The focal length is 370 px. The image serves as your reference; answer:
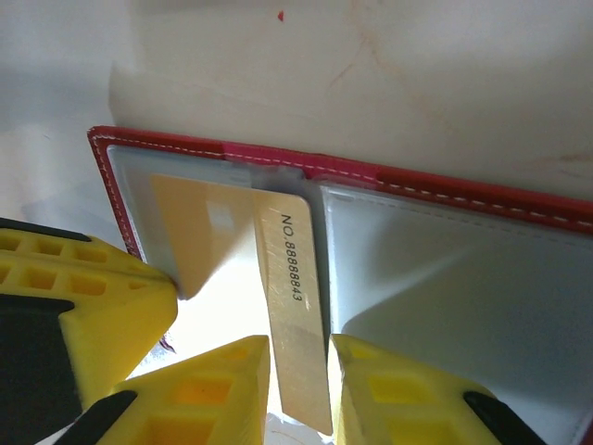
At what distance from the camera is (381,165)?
7.4cm

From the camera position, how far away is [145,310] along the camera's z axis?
0.113 m

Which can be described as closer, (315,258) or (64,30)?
(315,258)

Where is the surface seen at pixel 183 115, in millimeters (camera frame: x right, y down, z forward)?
(-30, -29, 100)

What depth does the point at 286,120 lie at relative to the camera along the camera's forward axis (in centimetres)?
8.2

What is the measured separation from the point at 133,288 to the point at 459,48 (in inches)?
4.30

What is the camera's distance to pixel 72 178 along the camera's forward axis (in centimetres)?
15.7

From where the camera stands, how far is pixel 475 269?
71 millimetres

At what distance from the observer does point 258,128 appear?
0.087 m

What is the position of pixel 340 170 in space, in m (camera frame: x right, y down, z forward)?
(0.010, -0.011, 0.078)

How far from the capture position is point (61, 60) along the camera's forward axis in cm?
12.0

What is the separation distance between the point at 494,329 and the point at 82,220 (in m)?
0.174

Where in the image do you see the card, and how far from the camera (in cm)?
[292,279], 9.4 cm

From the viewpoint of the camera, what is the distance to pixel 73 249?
120mm

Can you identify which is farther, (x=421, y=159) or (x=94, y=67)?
(x=94, y=67)

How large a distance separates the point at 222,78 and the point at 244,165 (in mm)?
21

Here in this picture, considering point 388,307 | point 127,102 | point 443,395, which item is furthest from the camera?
point 127,102

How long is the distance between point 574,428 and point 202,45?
116 millimetres
